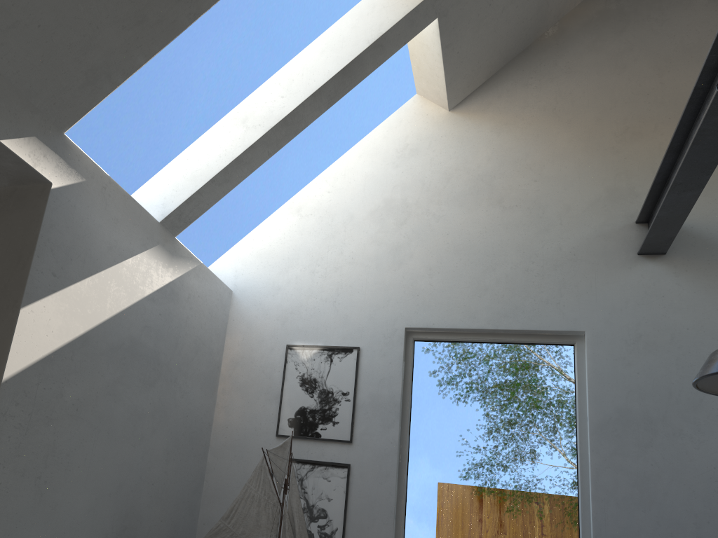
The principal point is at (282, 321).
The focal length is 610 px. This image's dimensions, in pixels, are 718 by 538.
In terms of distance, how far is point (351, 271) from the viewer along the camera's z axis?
12.9ft

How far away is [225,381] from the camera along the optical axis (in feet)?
13.0

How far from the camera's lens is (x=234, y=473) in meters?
3.74

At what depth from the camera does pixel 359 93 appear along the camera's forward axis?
37.6ft

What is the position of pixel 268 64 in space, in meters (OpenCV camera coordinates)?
(-0.22, -4.60, 11.00)

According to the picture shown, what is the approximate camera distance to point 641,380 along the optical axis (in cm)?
320

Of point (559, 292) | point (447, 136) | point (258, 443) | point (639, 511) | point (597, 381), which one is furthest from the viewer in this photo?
point (447, 136)

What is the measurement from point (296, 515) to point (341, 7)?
9711mm

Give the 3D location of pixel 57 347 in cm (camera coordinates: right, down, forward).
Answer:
(-93, 11, 252)

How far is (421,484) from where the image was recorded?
11.4 feet

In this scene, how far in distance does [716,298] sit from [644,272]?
0.36 metres

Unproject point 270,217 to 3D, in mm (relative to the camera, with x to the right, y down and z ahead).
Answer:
(-82, -719, 4248)

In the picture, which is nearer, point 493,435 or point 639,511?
point 639,511

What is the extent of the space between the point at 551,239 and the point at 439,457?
4.70 ft

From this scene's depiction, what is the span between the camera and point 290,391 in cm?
378

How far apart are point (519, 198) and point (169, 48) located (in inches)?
331

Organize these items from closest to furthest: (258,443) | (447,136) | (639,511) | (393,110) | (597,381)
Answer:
(639,511), (597,381), (258,443), (447,136), (393,110)

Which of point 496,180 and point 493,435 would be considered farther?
point 496,180

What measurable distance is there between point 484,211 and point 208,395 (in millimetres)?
2059

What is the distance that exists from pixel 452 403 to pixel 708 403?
1.25 m

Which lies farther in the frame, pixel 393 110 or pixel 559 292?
pixel 393 110

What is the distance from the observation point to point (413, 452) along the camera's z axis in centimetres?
354

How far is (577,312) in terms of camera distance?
134 inches
